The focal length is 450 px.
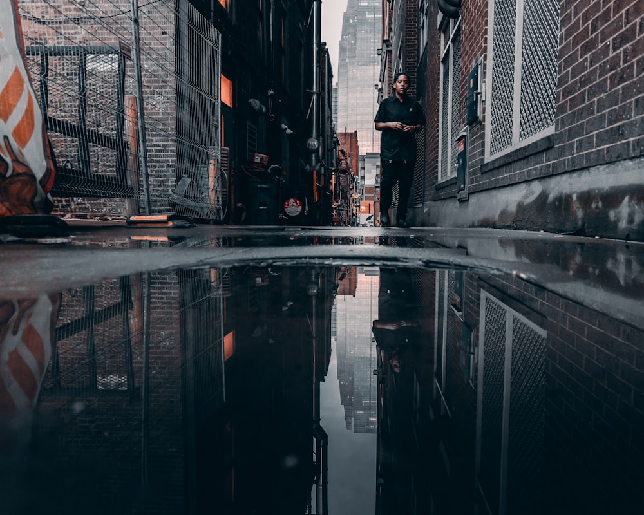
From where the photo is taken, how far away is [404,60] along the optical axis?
39.0 ft

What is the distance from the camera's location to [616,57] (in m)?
2.27

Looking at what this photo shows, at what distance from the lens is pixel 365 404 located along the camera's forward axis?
0.51 m

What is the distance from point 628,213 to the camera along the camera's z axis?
2.01 metres

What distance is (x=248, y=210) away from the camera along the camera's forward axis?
8102 mm

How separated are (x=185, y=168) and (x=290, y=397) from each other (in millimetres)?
6404

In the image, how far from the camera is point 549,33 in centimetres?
336

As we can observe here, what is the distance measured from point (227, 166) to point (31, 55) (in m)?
3.62

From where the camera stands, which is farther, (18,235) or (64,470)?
(18,235)

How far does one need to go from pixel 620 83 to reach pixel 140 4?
19.9ft

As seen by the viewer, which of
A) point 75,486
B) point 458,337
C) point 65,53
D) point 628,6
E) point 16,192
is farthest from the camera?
point 65,53

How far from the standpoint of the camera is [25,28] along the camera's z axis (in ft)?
17.6

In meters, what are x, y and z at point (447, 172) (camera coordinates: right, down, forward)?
(1.96, -1.33, 7.09)

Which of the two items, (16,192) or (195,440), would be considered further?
(16,192)

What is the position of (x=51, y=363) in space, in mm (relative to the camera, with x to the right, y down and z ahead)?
(-330, 129, 554)

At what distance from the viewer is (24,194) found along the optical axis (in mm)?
2668

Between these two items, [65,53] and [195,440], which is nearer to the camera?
[195,440]

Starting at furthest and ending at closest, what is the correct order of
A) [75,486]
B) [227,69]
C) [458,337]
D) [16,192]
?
[227,69], [16,192], [458,337], [75,486]

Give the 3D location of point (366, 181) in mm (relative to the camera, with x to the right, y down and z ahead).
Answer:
(6224, -10768, 64188)

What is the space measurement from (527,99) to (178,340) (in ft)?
12.9

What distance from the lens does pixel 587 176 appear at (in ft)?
8.08

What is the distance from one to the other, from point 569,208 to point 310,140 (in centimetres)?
1518

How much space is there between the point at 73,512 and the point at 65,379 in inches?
10.2
